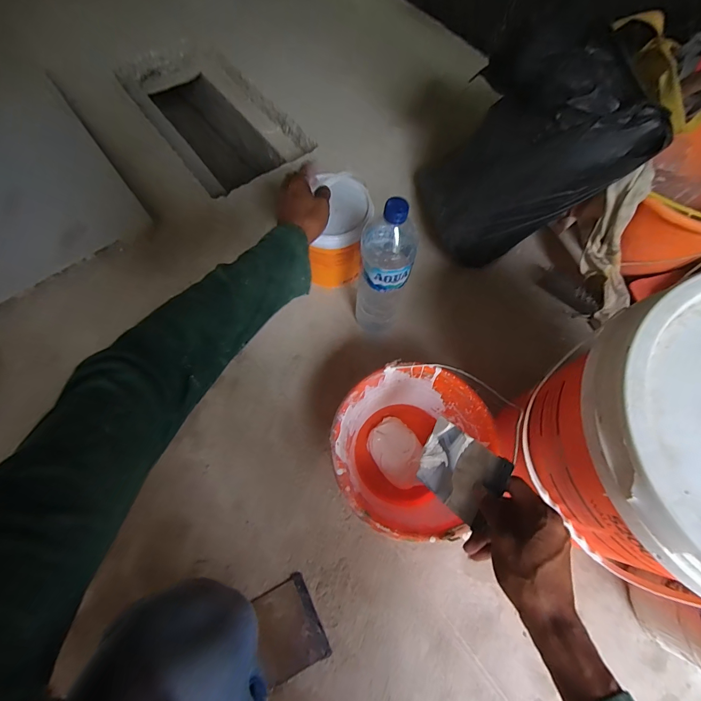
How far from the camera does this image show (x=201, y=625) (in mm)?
253

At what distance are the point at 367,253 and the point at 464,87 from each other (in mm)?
811

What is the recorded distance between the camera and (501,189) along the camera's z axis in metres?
0.661

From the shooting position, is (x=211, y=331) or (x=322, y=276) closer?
(x=211, y=331)

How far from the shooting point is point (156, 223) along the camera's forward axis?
2.653ft

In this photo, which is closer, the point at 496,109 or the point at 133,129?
the point at 496,109

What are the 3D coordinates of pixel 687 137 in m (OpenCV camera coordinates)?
(0.645, -0.407, 0.684)

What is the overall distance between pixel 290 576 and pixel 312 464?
17.6cm

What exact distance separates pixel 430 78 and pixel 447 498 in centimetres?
112.9

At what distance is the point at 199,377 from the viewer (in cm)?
34.7

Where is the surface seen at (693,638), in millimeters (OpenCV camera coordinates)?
(432, 362, 442)

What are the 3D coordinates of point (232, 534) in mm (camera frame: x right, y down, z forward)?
(-198, 308, 598)

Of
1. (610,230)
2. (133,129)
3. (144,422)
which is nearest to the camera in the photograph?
(144,422)

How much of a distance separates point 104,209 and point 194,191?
0.206 metres

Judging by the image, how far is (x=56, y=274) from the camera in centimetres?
76.5

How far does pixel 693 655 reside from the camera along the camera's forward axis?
448mm

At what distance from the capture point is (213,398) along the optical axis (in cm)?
68.1

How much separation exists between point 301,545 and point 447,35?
1.446 metres

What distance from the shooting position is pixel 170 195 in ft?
2.762

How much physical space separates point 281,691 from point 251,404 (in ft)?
1.449

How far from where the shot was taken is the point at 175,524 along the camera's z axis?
604 mm

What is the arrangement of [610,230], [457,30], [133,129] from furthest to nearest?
[457,30] > [133,129] > [610,230]

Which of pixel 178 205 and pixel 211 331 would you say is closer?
pixel 211 331
